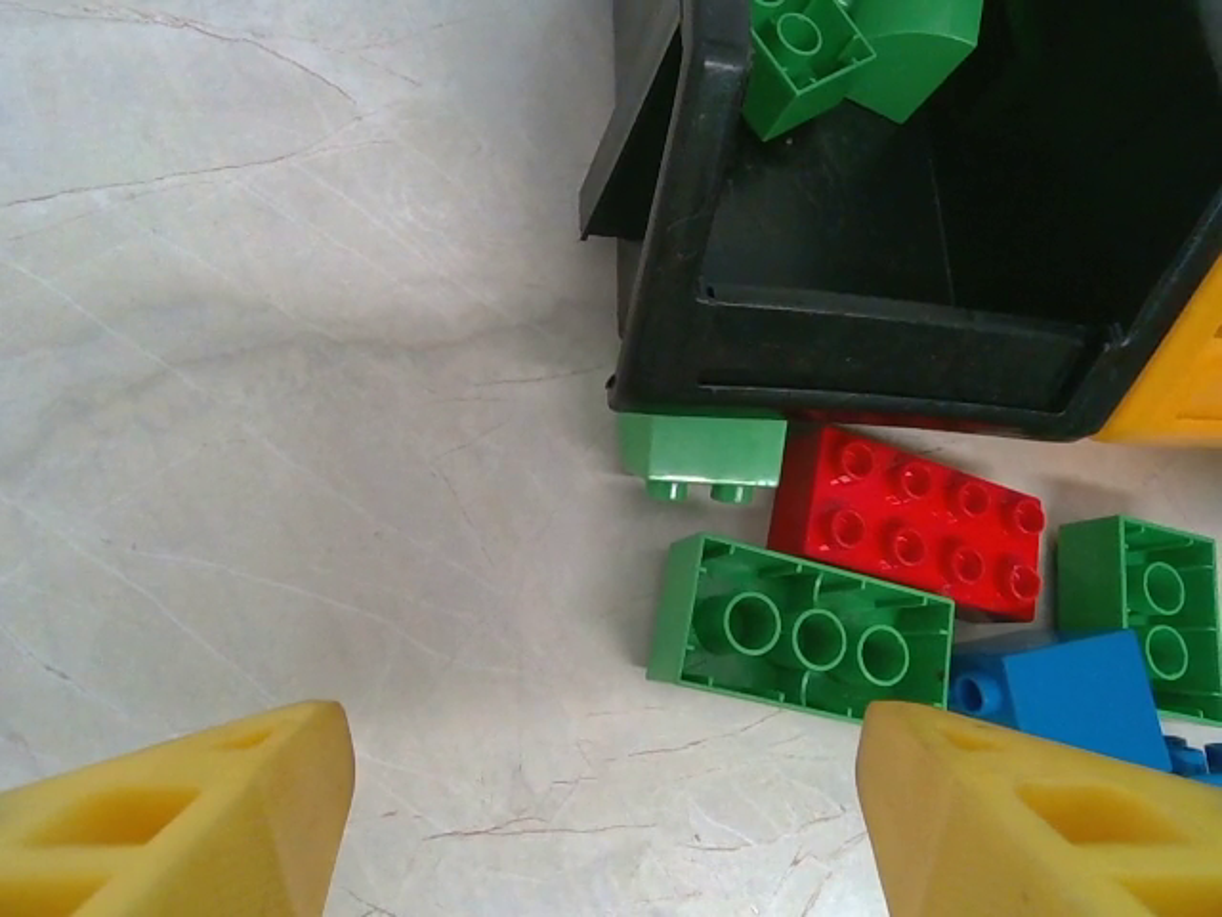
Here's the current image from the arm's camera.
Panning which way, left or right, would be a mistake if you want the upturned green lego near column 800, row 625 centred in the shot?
left
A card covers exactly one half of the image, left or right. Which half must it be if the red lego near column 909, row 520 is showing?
left
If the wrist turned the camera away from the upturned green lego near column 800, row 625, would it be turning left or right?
left
